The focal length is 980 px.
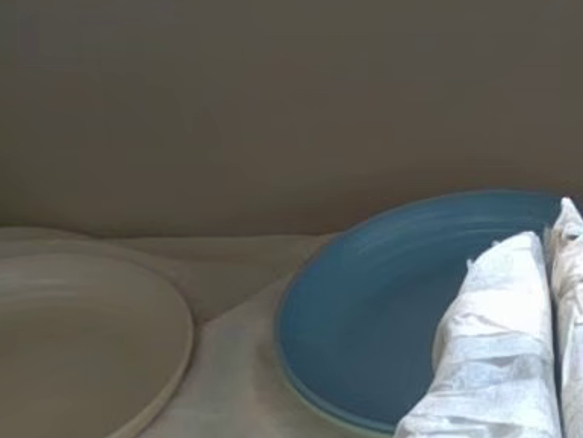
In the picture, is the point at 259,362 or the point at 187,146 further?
the point at 187,146

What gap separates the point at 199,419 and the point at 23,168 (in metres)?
0.299

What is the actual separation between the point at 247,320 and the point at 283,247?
12.0 cm

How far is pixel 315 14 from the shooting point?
0.635m

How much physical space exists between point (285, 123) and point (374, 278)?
0.170m

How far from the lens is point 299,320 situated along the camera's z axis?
0.501 m

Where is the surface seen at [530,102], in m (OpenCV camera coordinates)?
(0.158, -0.077, 0.640)

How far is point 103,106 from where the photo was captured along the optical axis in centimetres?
68.4

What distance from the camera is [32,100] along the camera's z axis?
69.0 cm

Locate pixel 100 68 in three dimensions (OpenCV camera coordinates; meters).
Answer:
(-0.117, -0.094, 0.672)

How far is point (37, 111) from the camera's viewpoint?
694 millimetres

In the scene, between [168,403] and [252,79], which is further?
[252,79]

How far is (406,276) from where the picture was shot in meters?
0.542

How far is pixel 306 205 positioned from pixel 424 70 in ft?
0.417

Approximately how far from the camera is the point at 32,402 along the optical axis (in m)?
0.522

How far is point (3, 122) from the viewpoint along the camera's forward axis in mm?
701

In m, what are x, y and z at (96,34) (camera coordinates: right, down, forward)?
(-0.117, -0.114, 0.661)

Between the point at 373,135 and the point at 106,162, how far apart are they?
0.182 meters

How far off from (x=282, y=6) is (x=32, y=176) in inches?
8.45

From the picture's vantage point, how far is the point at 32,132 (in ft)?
2.304

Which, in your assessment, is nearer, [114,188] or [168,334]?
[168,334]
